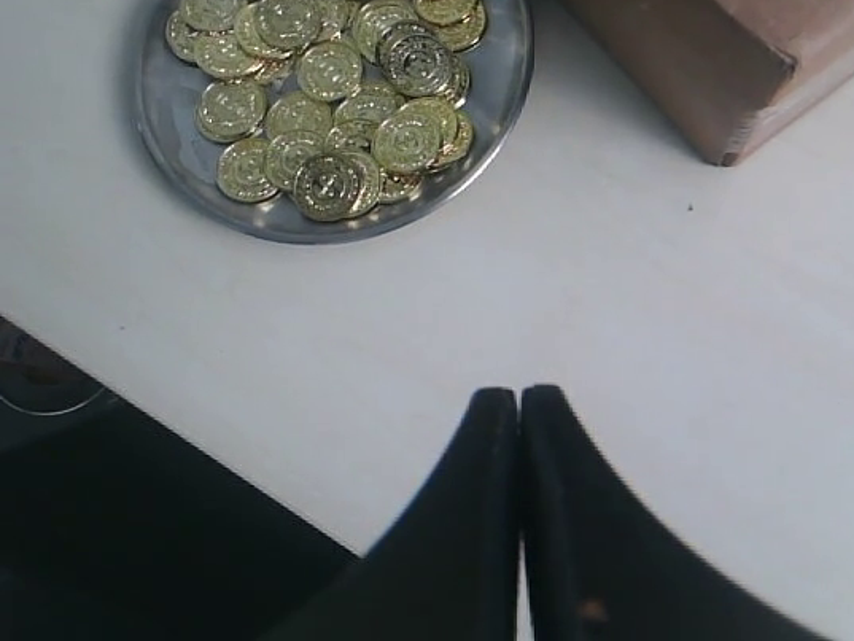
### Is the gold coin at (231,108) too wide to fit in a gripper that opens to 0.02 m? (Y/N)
Y.

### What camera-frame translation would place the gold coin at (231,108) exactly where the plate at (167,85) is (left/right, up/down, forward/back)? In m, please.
Left 0.034 m, then up 0.013 m, then forward 0.005 m.

